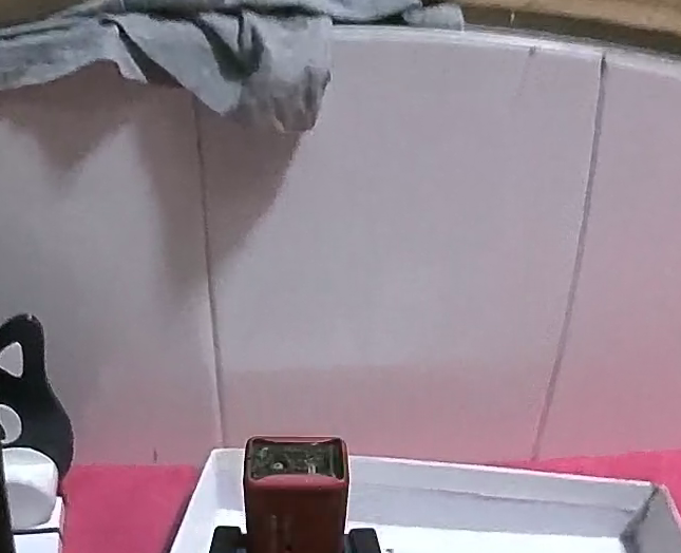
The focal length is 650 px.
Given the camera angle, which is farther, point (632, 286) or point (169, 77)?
point (632, 286)

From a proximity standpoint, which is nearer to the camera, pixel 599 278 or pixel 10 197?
pixel 10 197

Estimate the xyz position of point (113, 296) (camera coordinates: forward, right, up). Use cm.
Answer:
(31.8, -11.5, -0.8)

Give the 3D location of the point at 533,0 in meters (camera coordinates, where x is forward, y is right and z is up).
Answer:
(0.311, 0.102, 0.148)

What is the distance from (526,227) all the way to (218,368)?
0.587 ft

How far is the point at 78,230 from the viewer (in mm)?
302

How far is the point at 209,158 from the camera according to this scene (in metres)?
0.297

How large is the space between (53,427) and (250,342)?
114 mm

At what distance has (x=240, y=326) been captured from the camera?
333 mm

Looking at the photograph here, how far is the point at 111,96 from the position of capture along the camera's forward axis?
278mm

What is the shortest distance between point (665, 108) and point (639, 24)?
0.055 m

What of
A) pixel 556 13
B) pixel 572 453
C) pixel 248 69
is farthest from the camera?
pixel 572 453

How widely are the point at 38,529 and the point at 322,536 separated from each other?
26.3 cm

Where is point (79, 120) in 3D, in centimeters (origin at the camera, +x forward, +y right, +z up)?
(28.1, -11.9, 7.6)

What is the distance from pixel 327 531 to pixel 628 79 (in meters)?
0.286

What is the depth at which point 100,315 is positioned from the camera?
32.2 centimetres

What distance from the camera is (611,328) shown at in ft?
1.166

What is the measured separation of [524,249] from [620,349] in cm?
9.5

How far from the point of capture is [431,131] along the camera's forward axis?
0.302 m

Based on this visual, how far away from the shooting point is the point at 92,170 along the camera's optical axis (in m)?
0.291

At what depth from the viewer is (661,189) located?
32.3cm

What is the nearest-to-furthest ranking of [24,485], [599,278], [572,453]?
[24,485], [599,278], [572,453]

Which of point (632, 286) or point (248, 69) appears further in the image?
point (632, 286)
